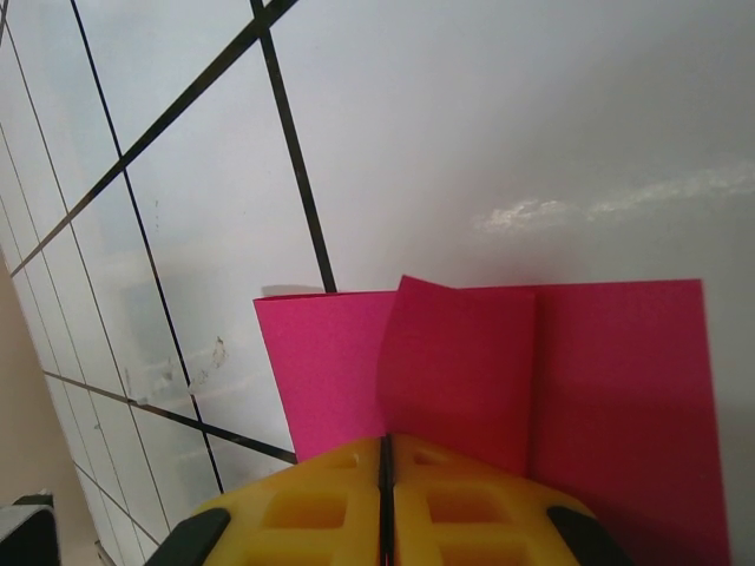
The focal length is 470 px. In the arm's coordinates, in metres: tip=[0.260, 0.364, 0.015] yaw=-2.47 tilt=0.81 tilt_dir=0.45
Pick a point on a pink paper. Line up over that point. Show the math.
Pink paper: at (454, 364)
Going straight down, the gripper lands at: (399, 452)
Error right in the image ≈ 0.014 m
Error up in the image ≈ 0.025 m
Image right, in the arm's axes = (cos(yaw), sin(yaw)) = (cos(-2.47), sin(-2.47)) = (-0.783, -0.622)
Image up, in the arm's axes = (-sin(yaw), cos(yaw)) = (0.622, -0.783)
Move = error right × image right + error up × image up = 0.014 × (-0.783, -0.622) + 0.025 × (0.622, -0.783) = (0.005, -0.028) m
Target = tip + move = (0.260, 0.364) + (0.005, -0.028) = (0.265, 0.336) m
Distance to move = √(0.005² + (-0.028)²) = 0.028 m
Lined up before moving (within 0.02 m)? 0.028 ≥ 0.02, so no
